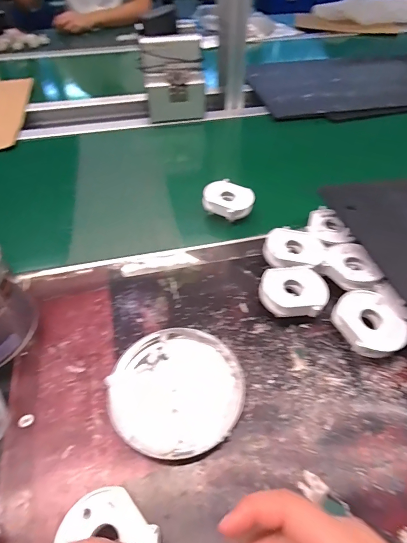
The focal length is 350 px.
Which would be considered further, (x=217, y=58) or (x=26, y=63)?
(x=26, y=63)

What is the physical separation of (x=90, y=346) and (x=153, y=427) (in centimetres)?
11.8

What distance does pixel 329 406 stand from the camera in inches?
13.28

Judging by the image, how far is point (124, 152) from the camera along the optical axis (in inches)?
30.34

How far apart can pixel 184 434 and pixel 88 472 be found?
0.291ft

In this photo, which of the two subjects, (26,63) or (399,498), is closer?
(399,498)

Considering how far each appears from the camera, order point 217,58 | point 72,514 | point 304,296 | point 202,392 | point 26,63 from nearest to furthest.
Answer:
point 72,514
point 202,392
point 304,296
point 217,58
point 26,63

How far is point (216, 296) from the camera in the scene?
433 millimetres

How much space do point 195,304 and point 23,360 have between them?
200mm

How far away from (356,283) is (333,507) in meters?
0.23

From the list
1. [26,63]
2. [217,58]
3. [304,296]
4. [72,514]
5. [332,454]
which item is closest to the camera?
[72,514]

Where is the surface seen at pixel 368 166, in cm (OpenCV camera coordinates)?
(35.8, -22.7, 75.6)

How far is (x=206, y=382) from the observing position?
357mm

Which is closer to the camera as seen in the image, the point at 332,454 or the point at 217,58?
the point at 332,454

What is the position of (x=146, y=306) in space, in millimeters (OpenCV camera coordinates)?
(-70, 43, 425)

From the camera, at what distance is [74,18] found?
1336 mm

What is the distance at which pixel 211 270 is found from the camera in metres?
0.46

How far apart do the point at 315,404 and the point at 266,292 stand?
12.6 cm

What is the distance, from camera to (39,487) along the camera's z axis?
29.9 centimetres

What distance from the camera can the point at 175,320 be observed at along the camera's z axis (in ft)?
1.35

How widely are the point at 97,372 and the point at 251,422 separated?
0.17 metres

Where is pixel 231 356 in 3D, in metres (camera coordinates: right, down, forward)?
(0.030, 0.090, 0.369)

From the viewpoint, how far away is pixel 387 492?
0.953 ft
